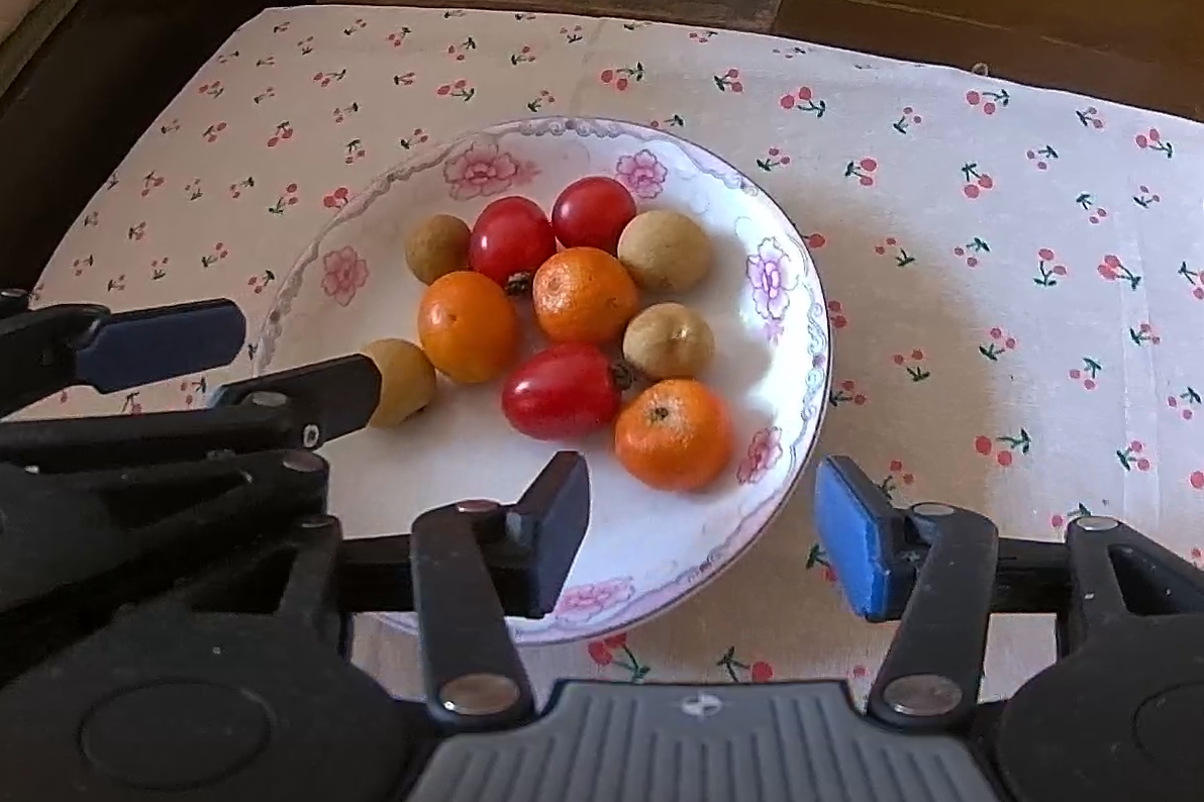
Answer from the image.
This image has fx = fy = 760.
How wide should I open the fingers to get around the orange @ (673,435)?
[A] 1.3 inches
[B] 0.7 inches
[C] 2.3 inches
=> [A] 1.3 inches
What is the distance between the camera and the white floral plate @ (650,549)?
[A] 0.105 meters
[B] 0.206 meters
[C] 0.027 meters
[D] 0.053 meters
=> [B] 0.206 meters
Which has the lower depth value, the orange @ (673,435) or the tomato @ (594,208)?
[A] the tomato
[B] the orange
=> [B] the orange
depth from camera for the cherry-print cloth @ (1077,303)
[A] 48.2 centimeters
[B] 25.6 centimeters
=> [B] 25.6 centimeters
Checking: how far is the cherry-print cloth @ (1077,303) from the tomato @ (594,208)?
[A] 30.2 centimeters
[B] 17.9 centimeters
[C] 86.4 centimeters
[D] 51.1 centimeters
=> [B] 17.9 centimeters
